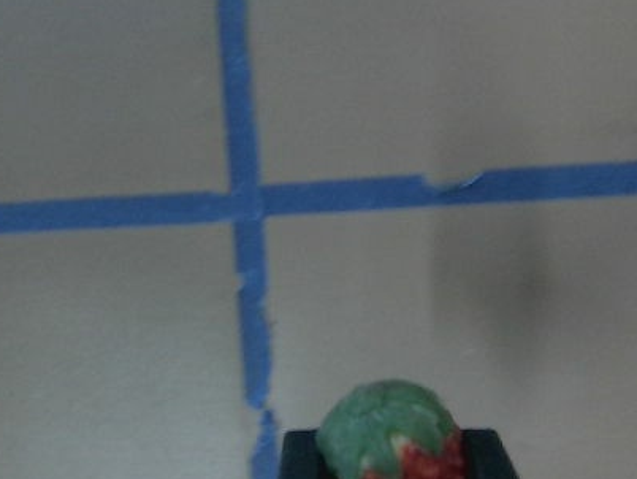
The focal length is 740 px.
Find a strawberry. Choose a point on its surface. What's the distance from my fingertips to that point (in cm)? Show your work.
Where the fingertips would meet: pixel (390, 477), depth ≈ 16.0 cm
Strawberry: pixel (390, 443), depth ≈ 13.4 cm
Forward = object depth - fingertip depth = 13.4 - 16.0 = -2.6 cm
Right of the fingertips ≈ -0.2 cm
Down from the fingertips ≈ -1.6 cm
Straight-line distance = sqrt(forward^2 + right^2 + down^2) = sqrt((-2.6)^2 + (-0.2)^2 + (-1.6)^2) = 3.1 cm
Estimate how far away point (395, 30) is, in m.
0.21
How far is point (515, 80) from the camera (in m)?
0.21
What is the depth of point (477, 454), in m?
0.14
